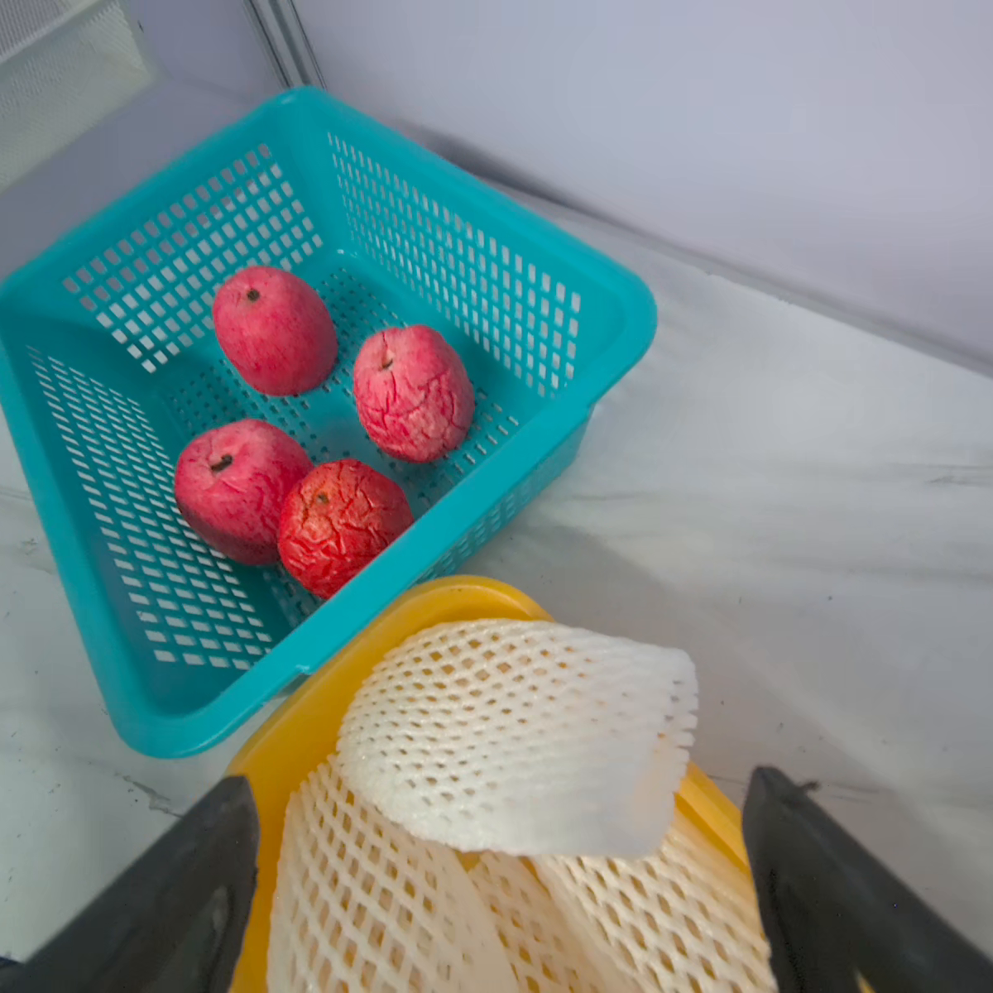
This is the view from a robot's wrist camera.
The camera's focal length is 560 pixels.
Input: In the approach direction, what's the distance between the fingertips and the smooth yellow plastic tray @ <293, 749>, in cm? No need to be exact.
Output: 10 cm more.
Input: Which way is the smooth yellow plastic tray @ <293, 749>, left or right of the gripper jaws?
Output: Confirmed: left.
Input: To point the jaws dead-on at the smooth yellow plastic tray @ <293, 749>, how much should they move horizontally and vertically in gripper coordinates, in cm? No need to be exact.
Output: The gripper should go 9 cm left and 11 cm down.
